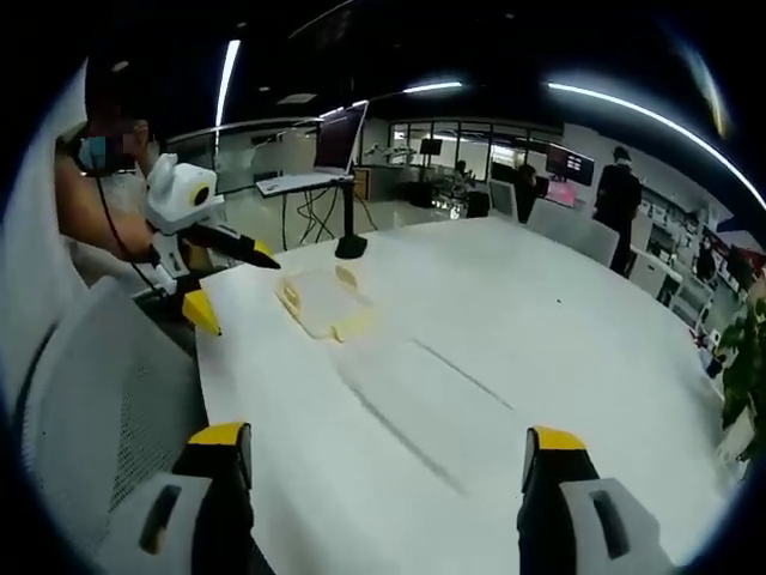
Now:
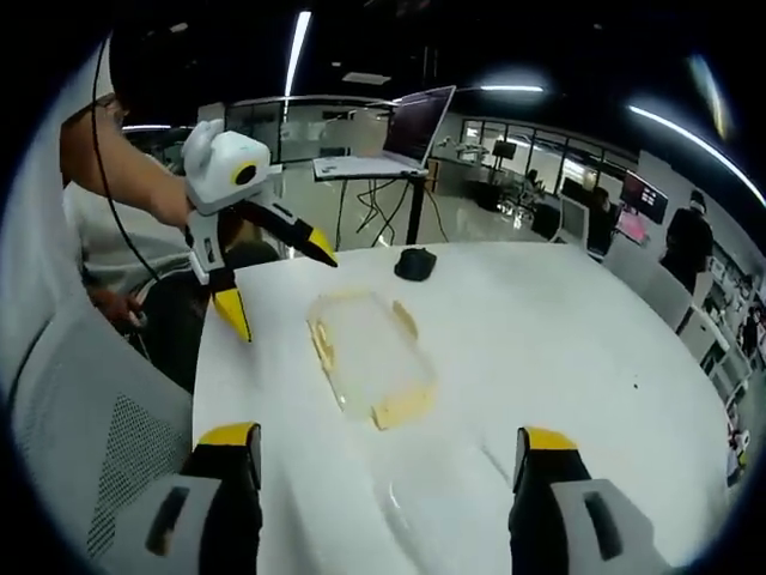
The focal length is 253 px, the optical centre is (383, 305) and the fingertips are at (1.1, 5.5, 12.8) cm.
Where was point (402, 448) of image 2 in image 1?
[358, 350]
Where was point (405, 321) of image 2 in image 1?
[346, 278]
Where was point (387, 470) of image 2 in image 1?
[349, 366]
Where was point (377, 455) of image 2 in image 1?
[341, 357]
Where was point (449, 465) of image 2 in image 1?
[395, 356]
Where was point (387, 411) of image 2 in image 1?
[342, 328]
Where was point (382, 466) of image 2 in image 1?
[345, 364]
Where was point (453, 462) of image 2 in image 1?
[398, 354]
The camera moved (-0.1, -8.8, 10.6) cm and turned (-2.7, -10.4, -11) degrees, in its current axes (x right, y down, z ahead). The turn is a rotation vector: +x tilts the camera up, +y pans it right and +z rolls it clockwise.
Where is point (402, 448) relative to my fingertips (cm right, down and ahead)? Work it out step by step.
In image 1: (358, 350)
Lens distortion: too large to triangulate
Depth by eye ~ 19.8 cm
Right of the camera ~ 1.7 cm
Down from the camera ~ 12.7 cm
Offset = (right, down, depth) - fingertips = (1.7, 12.7, 19.8) - (1.1, 5.5, 12.8) = (0.6, 7.2, 7.0) cm
Would closing now pinch that exact spot? no
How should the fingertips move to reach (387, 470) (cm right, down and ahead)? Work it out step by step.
In image 1: (349, 366)
Lens distortion: too large to triangulate
Depth by eye ~ 18.0 cm
Right of the camera ~ 0.3 cm
Down from the camera ~ 13.8 cm
Offset = (right, down, depth) - fingertips = (0.3, 13.8, 18.0) - (1.1, 5.5, 12.8) = (-0.8, 8.3, 5.2) cm
Would closing now pinch that exact spot? no
